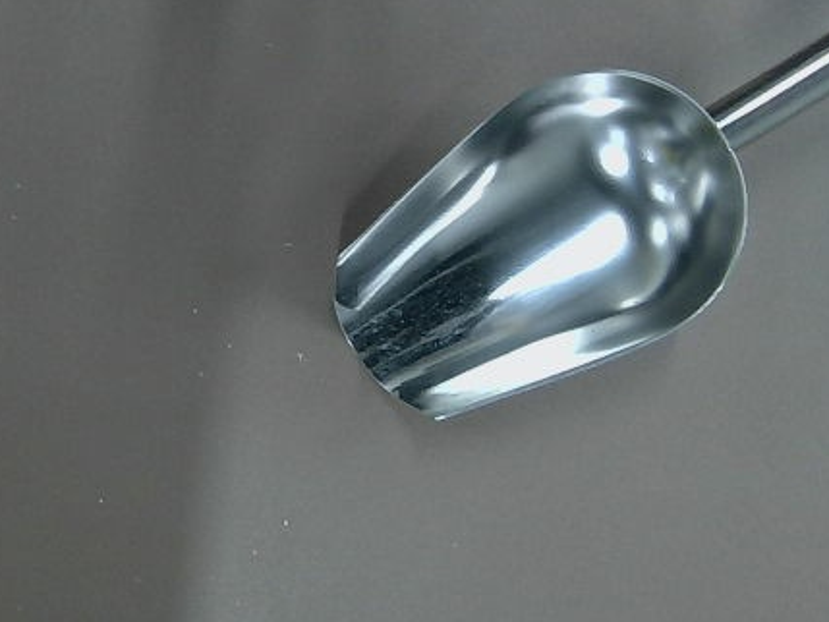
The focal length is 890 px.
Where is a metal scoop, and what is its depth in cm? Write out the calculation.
Location: (559, 242)
Endpoints: (611, 72), (705, 305)
Apparent size = √((705 - 611)² + (305 - 72)²) = 251 px
Actual size ≈ 8.8 cm
Distance = focal length × actual size / apparent size = 890 × 8.8 / 251 = 31.2 cm
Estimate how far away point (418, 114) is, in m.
0.346
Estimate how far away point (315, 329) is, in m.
0.344
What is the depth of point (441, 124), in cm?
34.7
